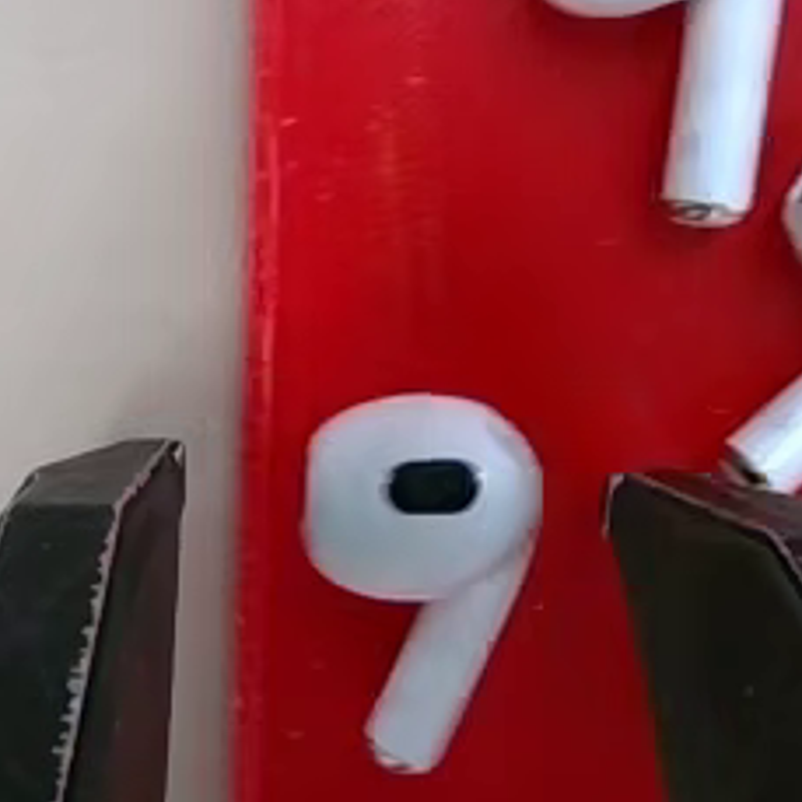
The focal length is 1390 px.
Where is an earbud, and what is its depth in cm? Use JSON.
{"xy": [425, 488], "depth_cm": 9.9}
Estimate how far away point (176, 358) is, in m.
0.115
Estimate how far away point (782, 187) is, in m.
0.108
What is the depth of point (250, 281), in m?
0.104
